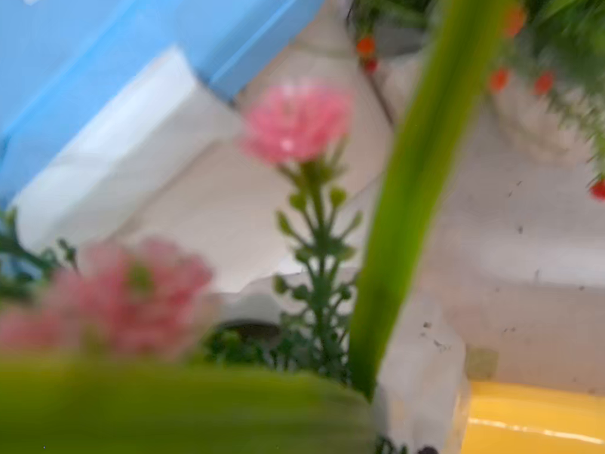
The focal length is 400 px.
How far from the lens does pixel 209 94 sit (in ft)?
0.56

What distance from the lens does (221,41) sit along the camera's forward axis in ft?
0.53

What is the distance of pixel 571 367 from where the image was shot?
209 mm

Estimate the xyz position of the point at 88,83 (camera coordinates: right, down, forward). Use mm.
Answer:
(-86, -56, 195)

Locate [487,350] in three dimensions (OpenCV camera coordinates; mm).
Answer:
(120, 75, 239)

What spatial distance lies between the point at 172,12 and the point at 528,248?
22.7cm

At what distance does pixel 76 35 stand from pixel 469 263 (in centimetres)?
24.2

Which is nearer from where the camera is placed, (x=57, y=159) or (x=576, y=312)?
(x=57, y=159)

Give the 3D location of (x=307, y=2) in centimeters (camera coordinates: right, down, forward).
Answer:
(0.4, -8.2, 16.3)

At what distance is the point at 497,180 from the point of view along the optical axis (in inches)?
10.37

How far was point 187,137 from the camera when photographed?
0.599 feet

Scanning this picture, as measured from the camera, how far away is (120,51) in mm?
190

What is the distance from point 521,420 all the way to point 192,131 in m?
0.23

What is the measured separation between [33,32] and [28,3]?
2.0 cm

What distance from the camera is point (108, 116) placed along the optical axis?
18.0cm

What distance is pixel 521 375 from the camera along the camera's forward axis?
0.22 metres

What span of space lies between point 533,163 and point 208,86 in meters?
0.21

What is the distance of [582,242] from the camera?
0.22m

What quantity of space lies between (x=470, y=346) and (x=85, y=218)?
8.62 inches
